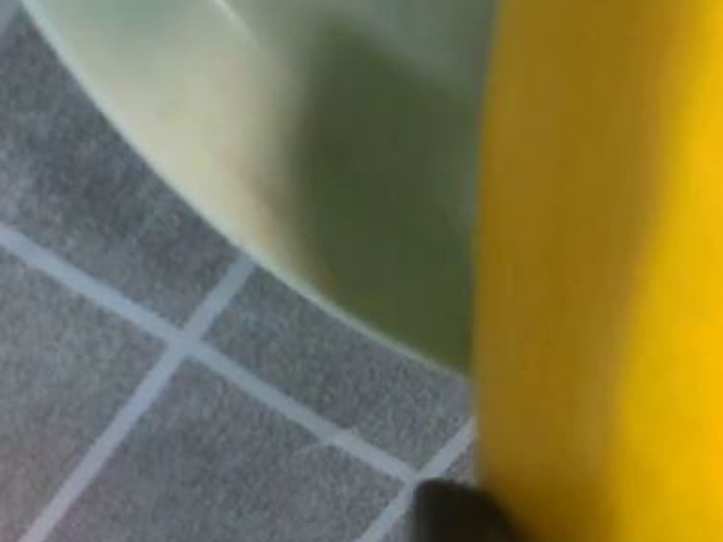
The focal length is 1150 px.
How much more remote from the camera is the spot at pixel x=223, y=480 than the banana at x=674, y=288?
About 71 mm
In the actual world, the spot at pixel x=223, y=480 is how far from the banana at x=674, y=288?
About 87 mm
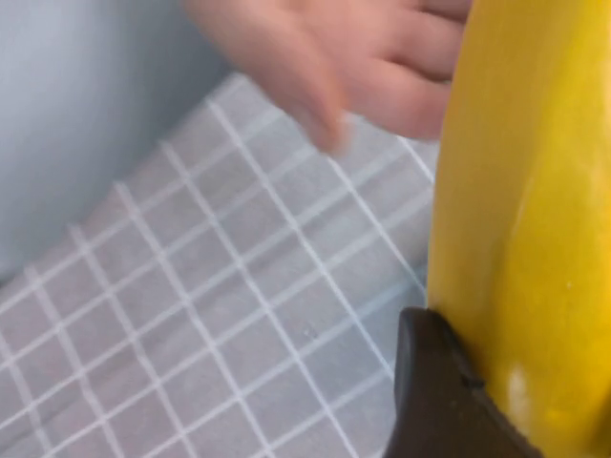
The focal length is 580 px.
How much more remote from the camera is the spot at pixel x=198, y=355 than the banana at x=526, y=219?
About 335 mm
In the actual world, the spot at pixel x=98, y=427 is how far from the banana at x=526, y=219?
About 413 mm
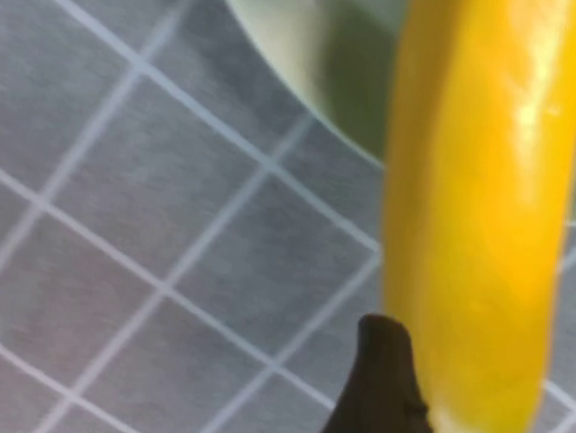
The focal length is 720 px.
In the actual world, the banana at x=480, y=206 is how far from the pale green plate at x=290, y=16?
About 68 mm
